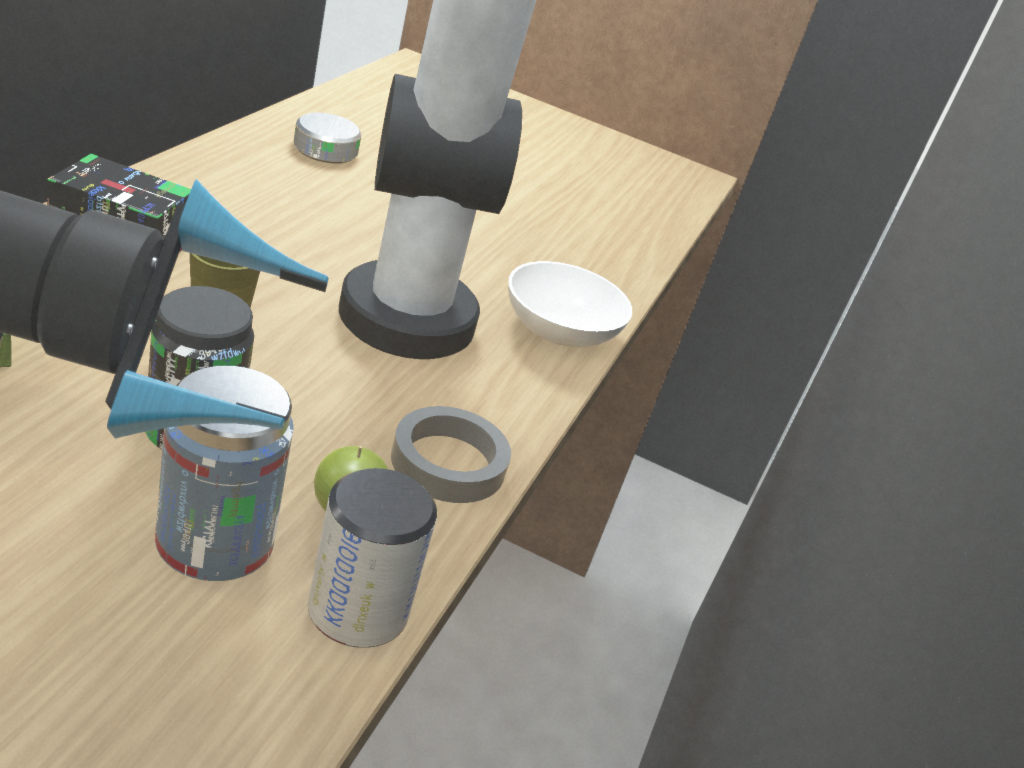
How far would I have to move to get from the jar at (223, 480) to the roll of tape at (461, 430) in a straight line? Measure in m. 0.300 m
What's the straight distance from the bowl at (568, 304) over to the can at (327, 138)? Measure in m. 0.398 m
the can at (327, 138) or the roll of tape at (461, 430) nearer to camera the roll of tape
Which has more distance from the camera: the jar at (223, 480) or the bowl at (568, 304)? the bowl
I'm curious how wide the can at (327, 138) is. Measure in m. 0.082 m
